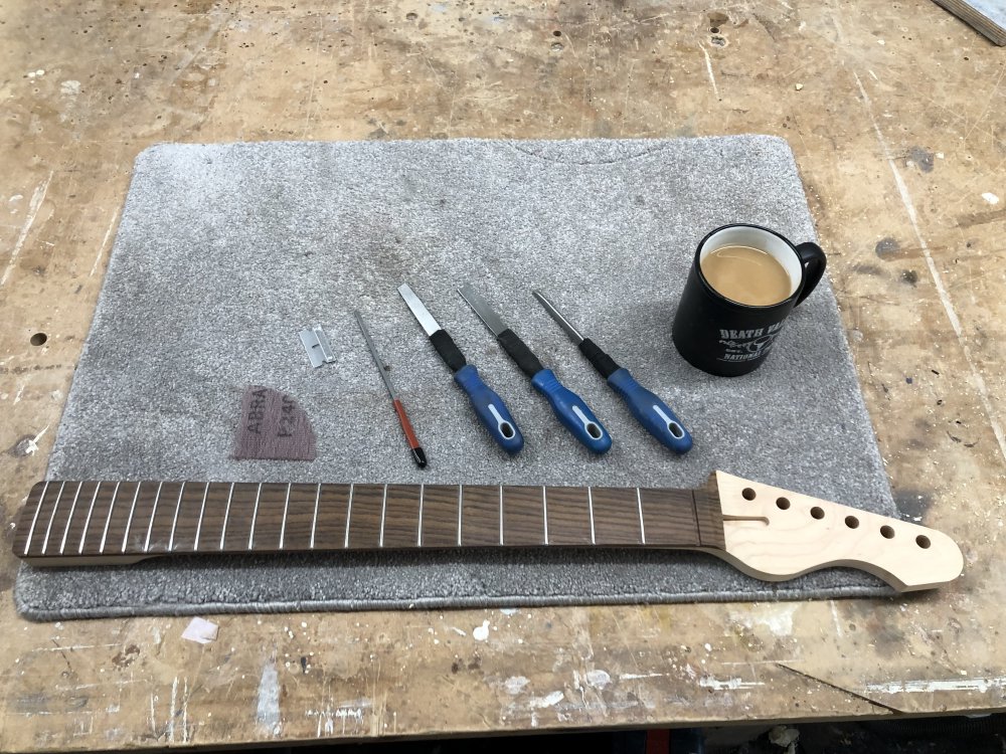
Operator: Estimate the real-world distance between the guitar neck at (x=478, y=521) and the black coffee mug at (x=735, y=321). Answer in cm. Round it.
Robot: Around 23 cm
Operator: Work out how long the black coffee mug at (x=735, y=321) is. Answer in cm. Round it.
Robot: Around 12 cm
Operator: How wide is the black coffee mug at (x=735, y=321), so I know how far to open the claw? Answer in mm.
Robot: Around 82 mm
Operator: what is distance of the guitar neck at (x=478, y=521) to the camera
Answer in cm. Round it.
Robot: Around 57 cm
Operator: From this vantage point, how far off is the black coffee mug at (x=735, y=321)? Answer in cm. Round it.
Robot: Around 59 cm
